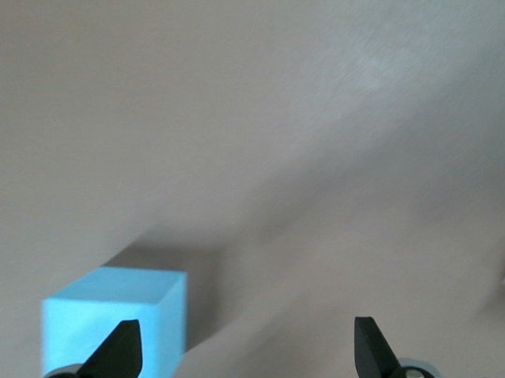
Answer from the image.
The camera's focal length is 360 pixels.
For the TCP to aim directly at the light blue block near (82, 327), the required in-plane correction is 0.09 m left and 0.02 m down.
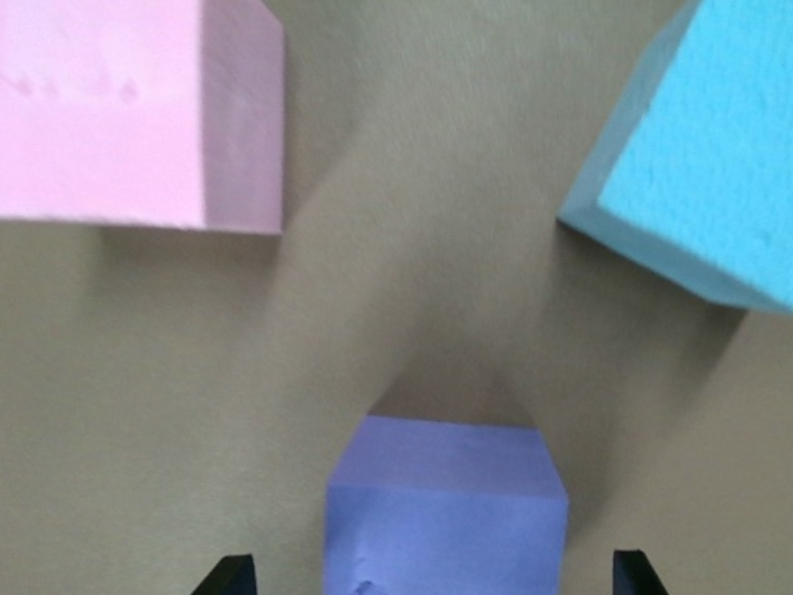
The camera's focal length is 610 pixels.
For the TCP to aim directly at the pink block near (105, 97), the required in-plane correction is 0.07 m left and 0.12 m up.
